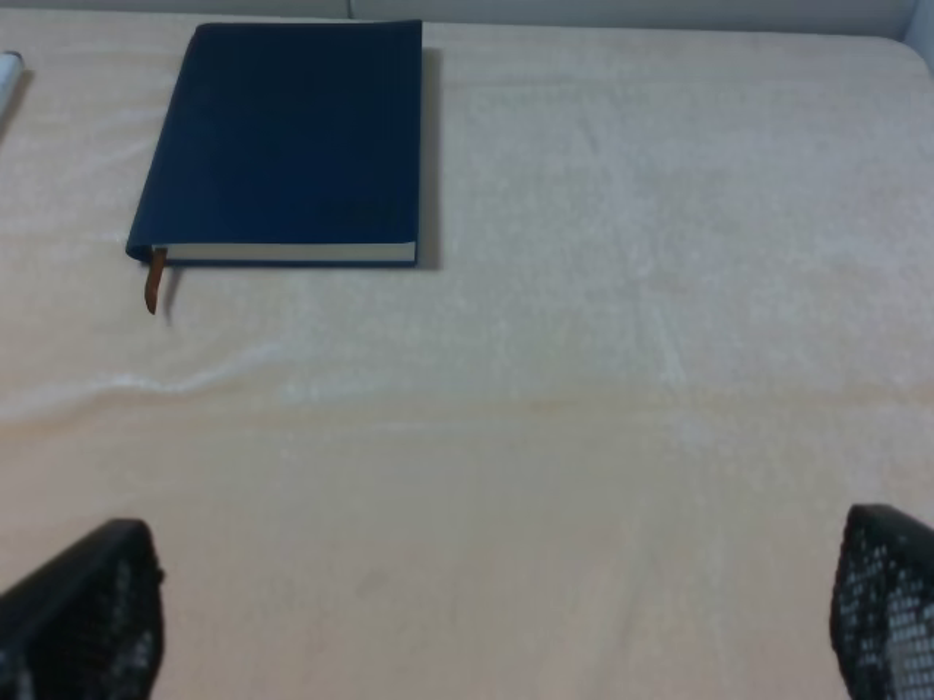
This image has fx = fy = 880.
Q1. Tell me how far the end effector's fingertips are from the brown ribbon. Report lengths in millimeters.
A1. 395 mm

